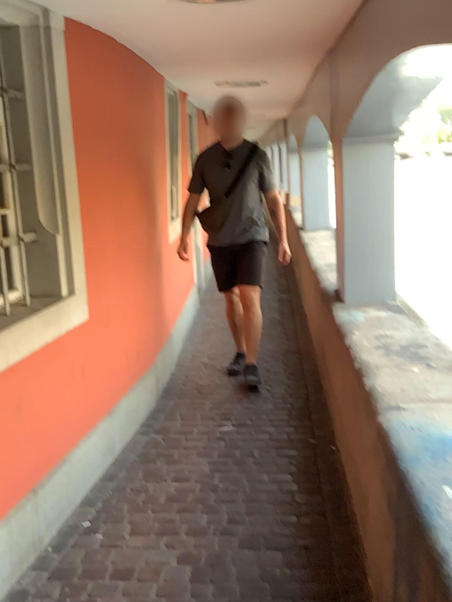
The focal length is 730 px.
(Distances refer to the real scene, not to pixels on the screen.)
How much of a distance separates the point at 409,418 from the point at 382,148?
188cm

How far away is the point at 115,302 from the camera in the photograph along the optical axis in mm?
3622

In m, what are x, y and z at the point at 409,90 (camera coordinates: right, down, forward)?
(0.71, -0.82, 2.85)

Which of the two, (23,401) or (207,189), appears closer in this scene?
(23,401)

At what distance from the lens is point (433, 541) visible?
150 centimetres

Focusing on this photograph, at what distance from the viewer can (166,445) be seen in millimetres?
3618

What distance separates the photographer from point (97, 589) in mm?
2438

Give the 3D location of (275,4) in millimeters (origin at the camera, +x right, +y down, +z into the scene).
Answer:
(178, -1050, 2609)

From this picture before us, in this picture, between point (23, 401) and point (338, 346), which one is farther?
point (338, 346)

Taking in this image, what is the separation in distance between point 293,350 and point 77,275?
7.25ft

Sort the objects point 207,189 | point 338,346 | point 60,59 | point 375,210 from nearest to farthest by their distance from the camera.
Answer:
point 60,59, point 338,346, point 375,210, point 207,189

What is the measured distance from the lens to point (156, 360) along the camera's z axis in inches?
176

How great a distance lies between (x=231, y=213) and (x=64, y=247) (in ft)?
5.48

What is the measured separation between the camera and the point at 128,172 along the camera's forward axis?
3814mm

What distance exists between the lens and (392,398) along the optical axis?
2390 millimetres

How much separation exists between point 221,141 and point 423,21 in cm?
292

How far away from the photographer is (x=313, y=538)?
2.72 m

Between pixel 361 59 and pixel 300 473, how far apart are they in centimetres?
179

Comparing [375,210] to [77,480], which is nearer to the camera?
[77,480]

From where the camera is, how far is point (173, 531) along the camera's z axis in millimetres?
2797

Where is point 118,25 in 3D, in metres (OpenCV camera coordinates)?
(-0.44, -1.13, 3.01)

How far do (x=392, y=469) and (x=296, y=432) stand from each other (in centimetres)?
180

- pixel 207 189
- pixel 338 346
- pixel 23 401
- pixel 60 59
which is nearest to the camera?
pixel 23 401
